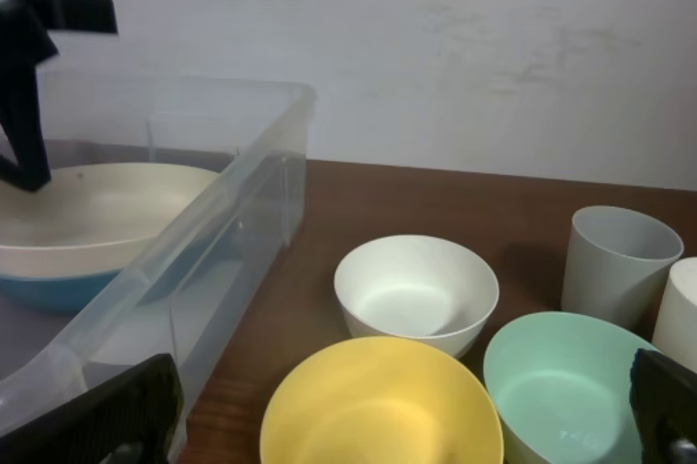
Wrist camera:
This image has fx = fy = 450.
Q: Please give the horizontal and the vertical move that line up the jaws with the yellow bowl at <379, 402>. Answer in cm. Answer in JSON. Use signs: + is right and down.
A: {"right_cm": -1.1, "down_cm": 15.2}
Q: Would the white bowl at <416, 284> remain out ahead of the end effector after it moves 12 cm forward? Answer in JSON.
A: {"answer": true}
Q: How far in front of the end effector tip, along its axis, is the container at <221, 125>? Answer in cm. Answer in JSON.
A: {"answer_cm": 38.5}
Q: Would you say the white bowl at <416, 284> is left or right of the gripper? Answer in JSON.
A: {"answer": "right"}
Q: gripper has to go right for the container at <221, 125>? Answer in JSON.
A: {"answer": false}
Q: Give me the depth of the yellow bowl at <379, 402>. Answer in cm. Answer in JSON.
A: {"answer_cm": 27.9}
